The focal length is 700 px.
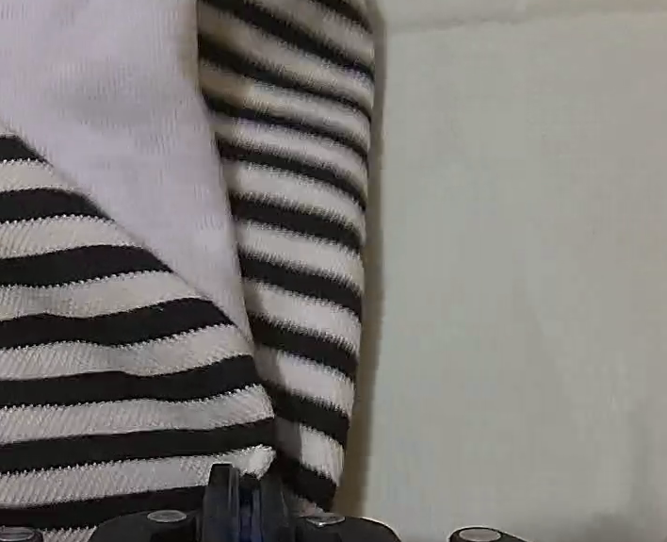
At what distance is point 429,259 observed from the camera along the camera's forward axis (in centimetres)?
18.9

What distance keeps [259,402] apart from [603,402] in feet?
0.288

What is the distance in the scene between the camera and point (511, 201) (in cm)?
19.4

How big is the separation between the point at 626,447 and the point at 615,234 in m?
0.059

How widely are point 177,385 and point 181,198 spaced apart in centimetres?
4.4

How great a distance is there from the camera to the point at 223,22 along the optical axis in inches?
7.51

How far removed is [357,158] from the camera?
0.194 meters

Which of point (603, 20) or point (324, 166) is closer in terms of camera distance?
point (324, 166)

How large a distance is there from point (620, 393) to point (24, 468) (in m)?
0.148

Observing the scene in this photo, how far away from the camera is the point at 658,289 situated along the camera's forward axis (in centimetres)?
18.0

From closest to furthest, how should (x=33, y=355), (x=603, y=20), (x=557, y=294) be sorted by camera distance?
(x=33, y=355), (x=557, y=294), (x=603, y=20)

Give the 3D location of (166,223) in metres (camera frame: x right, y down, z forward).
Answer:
(-0.039, -0.011, 0.161)

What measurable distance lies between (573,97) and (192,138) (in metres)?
0.117

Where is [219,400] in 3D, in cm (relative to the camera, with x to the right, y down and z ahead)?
(-2.5, 2.9, 15.3)

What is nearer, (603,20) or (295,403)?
(295,403)

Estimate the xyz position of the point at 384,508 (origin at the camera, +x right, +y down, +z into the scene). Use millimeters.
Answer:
(13, 58, 165)

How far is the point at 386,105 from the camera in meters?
0.210

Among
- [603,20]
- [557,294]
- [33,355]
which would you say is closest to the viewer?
[33,355]

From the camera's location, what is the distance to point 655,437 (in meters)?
0.165

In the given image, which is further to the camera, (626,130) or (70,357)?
(626,130)

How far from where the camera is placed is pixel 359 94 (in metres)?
0.203

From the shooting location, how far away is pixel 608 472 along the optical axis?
6.42 inches

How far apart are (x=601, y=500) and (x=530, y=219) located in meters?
0.078
